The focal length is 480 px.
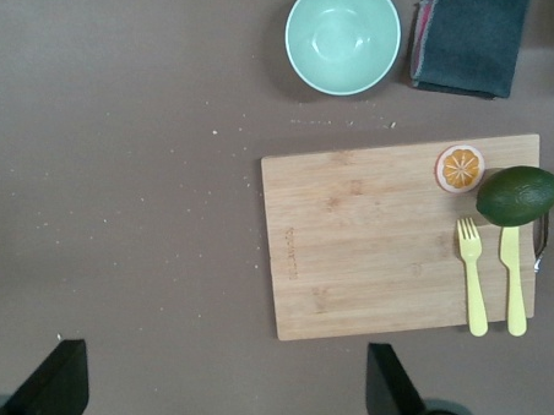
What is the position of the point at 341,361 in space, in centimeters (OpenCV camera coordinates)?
(8.5, 20.4, 64.1)

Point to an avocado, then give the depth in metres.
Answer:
[516, 196], 0.514 metres

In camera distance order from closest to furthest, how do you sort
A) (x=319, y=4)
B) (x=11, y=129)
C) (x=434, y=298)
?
(x=319, y=4) < (x=11, y=129) < (x=434, y=298)

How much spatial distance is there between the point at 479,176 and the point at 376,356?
1.570ft

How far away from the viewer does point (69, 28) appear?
52.2 cm

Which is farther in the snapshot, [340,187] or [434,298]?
[434,298]

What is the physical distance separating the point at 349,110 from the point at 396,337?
0.302 meters

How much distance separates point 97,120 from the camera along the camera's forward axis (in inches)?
21.66

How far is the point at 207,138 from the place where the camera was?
560 mm

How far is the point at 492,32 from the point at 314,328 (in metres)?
0.408

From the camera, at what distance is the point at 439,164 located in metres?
0.558

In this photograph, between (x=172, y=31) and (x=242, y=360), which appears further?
(x=242, y=360)

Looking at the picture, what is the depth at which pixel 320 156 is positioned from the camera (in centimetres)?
55.4

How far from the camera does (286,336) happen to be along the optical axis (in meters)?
0.613

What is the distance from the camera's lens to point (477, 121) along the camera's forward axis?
564 mm

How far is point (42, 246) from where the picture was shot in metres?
0.589

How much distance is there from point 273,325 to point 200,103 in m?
0.297

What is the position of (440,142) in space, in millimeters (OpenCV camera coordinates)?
(191, -76, 555)

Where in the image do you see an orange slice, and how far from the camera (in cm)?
(460, 168), 55.9 cm
